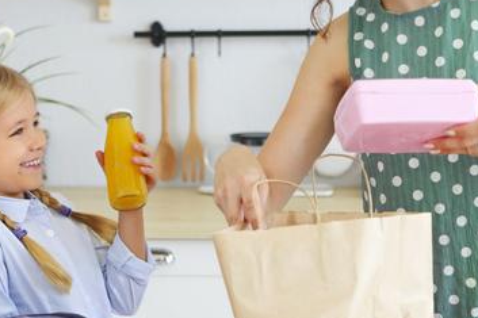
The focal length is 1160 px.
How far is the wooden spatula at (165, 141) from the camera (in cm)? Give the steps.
Endpoints: (165, 45), (165, 182)
Physical span: about 38.4 cm
Span in pixels = 182 - 45 = 137 px
Depth = focal length * physical span / span in pixels = 1160 * 38.4 / 137 = 325.1 cm
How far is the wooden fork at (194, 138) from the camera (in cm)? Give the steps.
Endpoints: (193, 40), (192, 182)
Physical span: about 39.9 cm
Span in pixels = sqrt((193 - 192)^2 + (182 - 40)^2) = 142 px
Depth = focal length * physical span / span in pixels = 1160 * 39.9 / 142 = 325.9 cm
